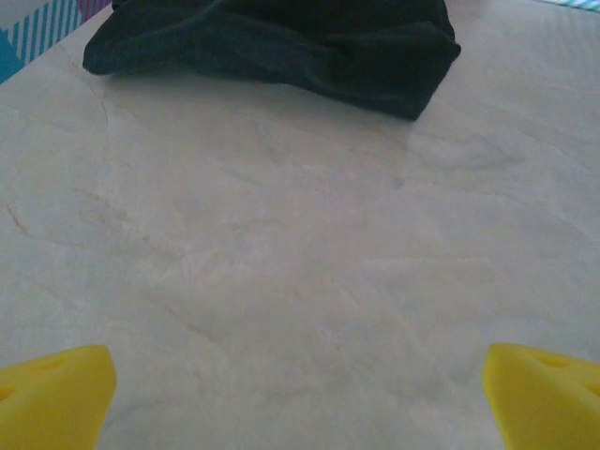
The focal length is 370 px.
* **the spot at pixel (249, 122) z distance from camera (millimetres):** 225
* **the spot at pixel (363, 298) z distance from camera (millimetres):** 163
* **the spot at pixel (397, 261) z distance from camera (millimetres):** 175
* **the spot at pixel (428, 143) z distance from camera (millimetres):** 225
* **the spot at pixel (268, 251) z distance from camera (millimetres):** 173
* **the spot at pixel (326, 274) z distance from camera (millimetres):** 169
